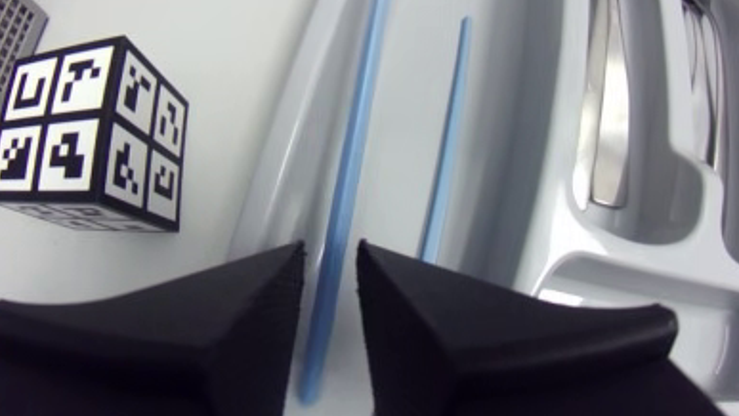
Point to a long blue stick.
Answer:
(358, 104)

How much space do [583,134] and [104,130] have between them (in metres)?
0.182

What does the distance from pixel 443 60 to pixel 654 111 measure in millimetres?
99

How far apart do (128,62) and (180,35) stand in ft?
0.237

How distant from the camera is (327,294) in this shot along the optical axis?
0.441 feet

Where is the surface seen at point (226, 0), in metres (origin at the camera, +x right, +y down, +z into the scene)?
(-0.072, -0.103, 0.193)

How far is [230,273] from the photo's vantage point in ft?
0.240

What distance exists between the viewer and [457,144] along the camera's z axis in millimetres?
171

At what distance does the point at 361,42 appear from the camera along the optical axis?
0.157 metres

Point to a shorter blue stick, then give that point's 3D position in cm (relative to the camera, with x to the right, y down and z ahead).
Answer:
(453,121), at (3.4, -3.5, 17.2)

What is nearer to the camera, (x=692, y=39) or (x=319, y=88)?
(x=319, y=88)

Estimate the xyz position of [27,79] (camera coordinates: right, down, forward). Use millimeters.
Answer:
(-130, -44, 123)

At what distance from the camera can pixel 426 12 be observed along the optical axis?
0.184 meters

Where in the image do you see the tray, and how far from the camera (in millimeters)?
(283, 170), 127 millimeters

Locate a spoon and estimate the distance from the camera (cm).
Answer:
(606, 8), 17.4 cm

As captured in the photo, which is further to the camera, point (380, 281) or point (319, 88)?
point (319, 88)

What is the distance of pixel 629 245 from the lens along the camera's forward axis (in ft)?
0.390

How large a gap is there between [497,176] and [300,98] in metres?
0.082

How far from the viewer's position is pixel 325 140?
0.497ft

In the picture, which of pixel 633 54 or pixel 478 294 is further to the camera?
pixel 633 54

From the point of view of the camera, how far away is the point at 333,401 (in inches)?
6.10
